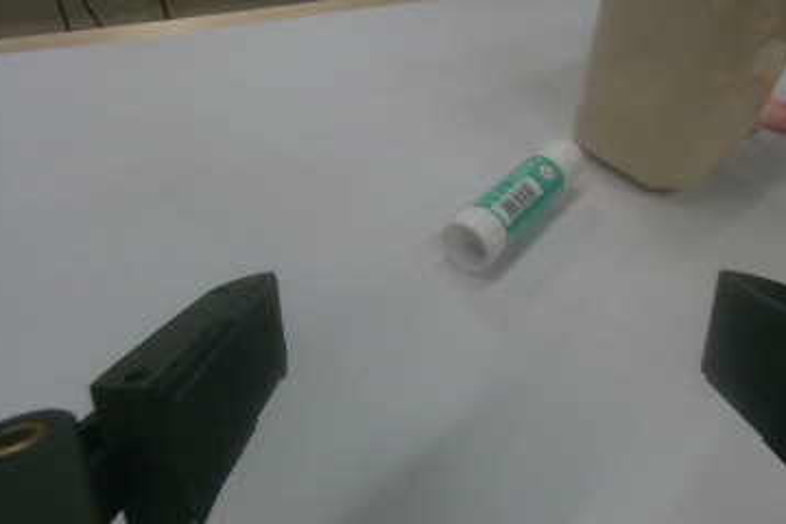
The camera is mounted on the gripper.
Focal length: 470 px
Can you estimate how wide the green-and-white glue stick at x=477, y=234 actually is?
Answer: That'd be about 2.2 cm.
The green-and-white glue stick at x=477, y=234 is how far from the camera?
Answer: I'd estimate 19.3 cm.
